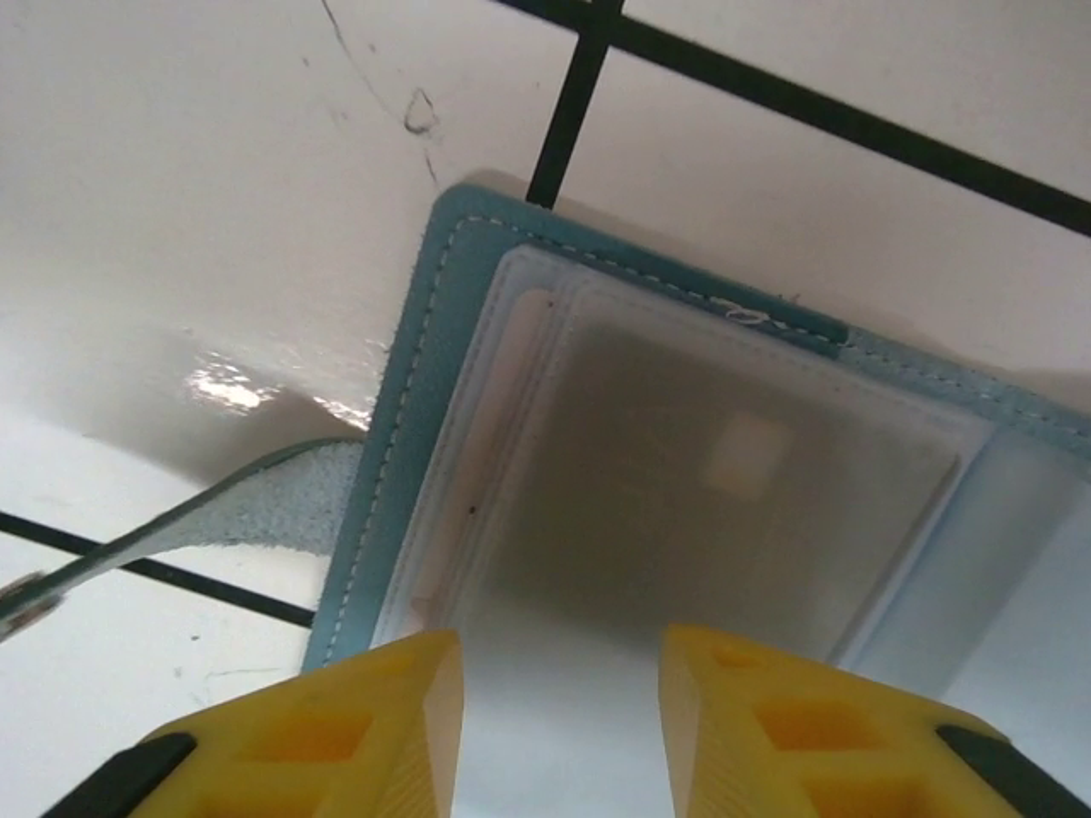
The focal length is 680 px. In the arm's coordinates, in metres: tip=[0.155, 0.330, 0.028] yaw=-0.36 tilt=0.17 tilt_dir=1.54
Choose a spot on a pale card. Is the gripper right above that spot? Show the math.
Pale card: pixel (747, 454)
Spot straight below the gripper: (562, 621)
Offset right in the image ≈ 0.026 m
Offset up in the image ≈ 0.027 m
Image right, in the arm's axes = (cos(yaw), sin(yaw)) = (cos(-0.36), sin(-0.36)) = (0.936, -0.352)
Image up, in the arm's axes = (-sin(yaw), cos(yaw)) = (0.352, 0.936)
Move = offset right × image right + offset up × image up = 0.026 × (0.936, -0.352) + 0.027 × (0.352, 0.936) = (0.034, 0.016) m
Target = tip + move = (0.155, 0.330) + (0.034, 0.016) = (0.189, 0.346) m
Distance to move = √(0.034² + 0.016²) = 0.038 m
Lined up (within 0.02 m)? 0.038 ≥ 0.02, so no
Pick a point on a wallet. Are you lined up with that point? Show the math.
Wallet: pixel (401, 428)
Spot straight below the gripper: (562, 621)
Offset right in the image ≈ -0.024 m
Offset up in the image ≈ 0.029 m
Image right, in the arm's axes = (cos(yaw), sin(yaw)) = (cos(-0.36), sin(-0.36)) = (0.936, -0.352)
Image up, in the arm's axes = (-sin(yaw), cos(yaw)) = (0.352, 0.936)
Move = offset right × image right + offset up × image up = -0.024 × (0.936, -0.352) + 0.029 × (0.352, 0.936) = (-0.012, 0.036) m
Target = tip + move = (0.155, 0.330) + (-0.012, 0.036) = (0.143, 0.366) m
Distance to move = √((-0.012)² + 0.036²) = 0.038 m
Lined up (within 0.02 m)? 0.038 ≥ 0.02, so no
